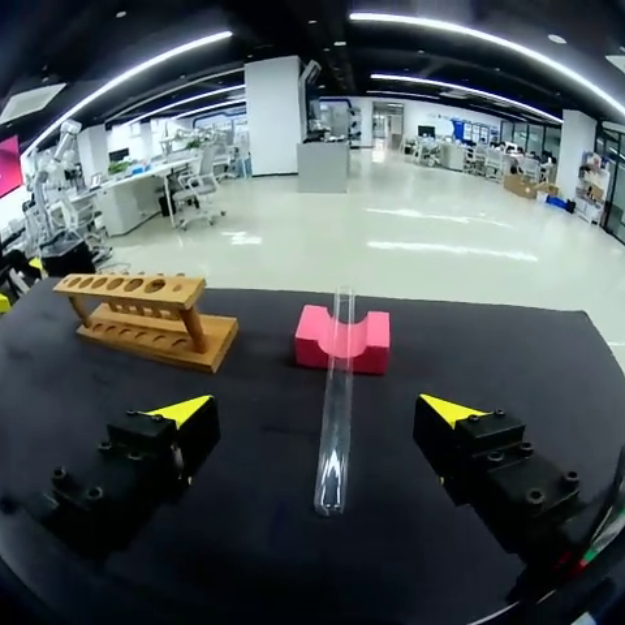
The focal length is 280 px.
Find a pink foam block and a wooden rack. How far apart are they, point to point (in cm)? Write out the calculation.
Pink foam block: pixel (360, 348), depth ≈ 23.3 cm
Wooden rack: pixel (146, 318), depth ≈ 28.1 cm
Difference across the image ≈ 24.5 cm
Depth difference = 28.1 − 23.3 = 4.8 cm
Straight-line distance = √(difference across the image² + depth difference²) = √(24.5² + 4.8²) = 25.0 cm
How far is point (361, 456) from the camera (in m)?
0.18
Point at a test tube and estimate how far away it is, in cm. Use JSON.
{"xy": [333, 452], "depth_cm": 17.9}
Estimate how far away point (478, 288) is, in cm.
182.9
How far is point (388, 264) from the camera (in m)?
2.09
